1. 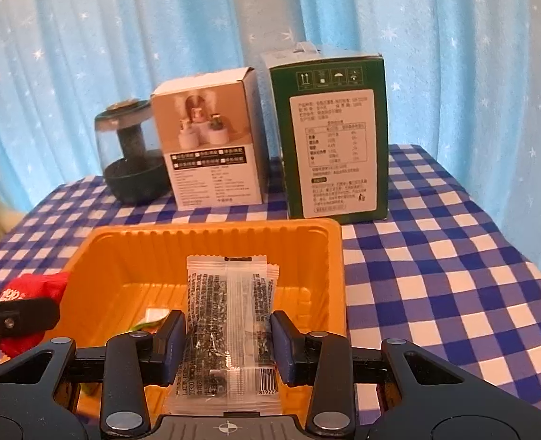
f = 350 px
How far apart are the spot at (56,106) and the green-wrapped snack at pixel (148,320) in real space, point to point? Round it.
About 86 cm.
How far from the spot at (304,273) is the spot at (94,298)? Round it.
About 22 cm.
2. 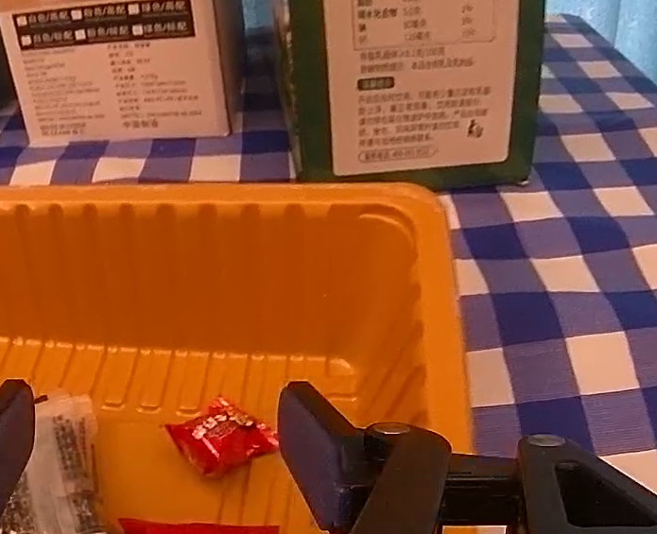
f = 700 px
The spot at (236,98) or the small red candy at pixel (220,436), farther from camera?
The spot at (236,98).
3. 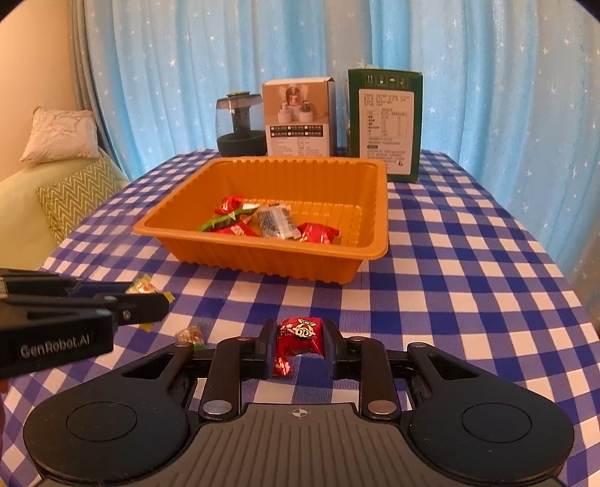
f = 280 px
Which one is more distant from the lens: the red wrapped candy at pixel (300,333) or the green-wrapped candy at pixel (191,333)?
The green-wrapped candy.
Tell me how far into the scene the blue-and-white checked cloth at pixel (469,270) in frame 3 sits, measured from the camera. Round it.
About 28 cm.
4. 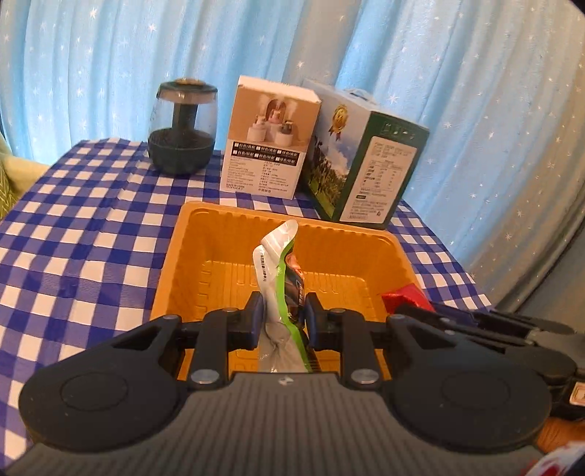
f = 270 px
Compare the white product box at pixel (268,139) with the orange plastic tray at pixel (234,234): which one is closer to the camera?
The orange plastic tray.
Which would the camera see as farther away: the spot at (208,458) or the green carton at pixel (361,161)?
The green carton at pixel (361,161).
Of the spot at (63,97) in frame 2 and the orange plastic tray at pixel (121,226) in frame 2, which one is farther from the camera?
The spot at (63,97) in frame 2.
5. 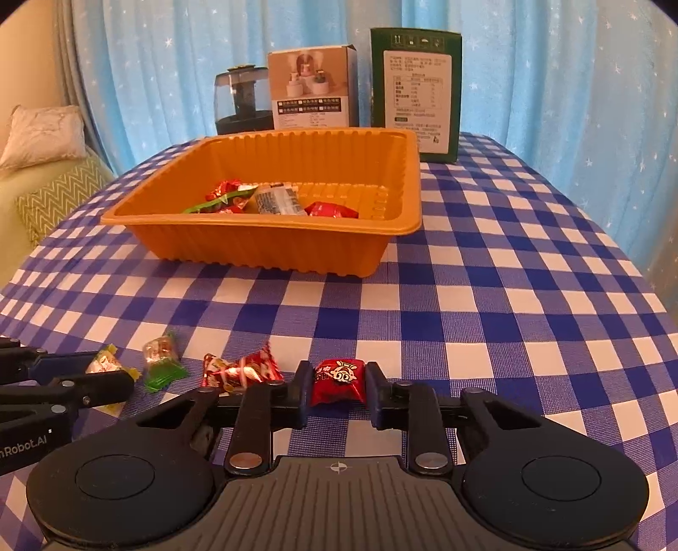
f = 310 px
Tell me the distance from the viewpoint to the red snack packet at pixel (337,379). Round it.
About 13 cm.
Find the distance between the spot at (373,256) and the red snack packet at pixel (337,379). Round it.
About 11 cm.
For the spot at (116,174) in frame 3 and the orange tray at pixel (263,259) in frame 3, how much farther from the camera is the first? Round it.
About 90 cm.
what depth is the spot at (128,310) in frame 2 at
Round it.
About 27 cm.
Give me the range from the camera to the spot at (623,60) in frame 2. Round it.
About 50 cm.
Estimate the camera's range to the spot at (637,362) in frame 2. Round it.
About 28 cm.
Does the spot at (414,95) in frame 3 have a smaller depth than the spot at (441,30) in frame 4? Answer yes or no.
Yes.
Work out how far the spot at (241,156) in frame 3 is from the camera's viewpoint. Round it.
About 60 cm.
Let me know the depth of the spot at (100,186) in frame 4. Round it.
About 37 cm.
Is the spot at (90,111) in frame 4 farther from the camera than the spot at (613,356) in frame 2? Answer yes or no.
Yes.
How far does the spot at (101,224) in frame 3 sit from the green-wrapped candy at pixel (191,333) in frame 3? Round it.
About 38 cm.
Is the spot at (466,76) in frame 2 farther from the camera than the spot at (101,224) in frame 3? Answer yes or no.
No.
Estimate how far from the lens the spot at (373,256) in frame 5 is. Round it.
About 22 cm.
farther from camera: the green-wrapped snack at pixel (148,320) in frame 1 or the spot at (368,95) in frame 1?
The spot at (368,95) in frame 1.
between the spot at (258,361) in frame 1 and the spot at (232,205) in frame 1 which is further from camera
The spot at (232,205) in frame 1.
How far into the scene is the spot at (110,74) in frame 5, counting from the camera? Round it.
About 81 cm.
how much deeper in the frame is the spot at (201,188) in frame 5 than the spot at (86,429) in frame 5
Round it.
About 20 cm.
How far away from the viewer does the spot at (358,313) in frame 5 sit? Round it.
About 21 cm.
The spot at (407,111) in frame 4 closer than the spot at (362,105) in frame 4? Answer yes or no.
No.
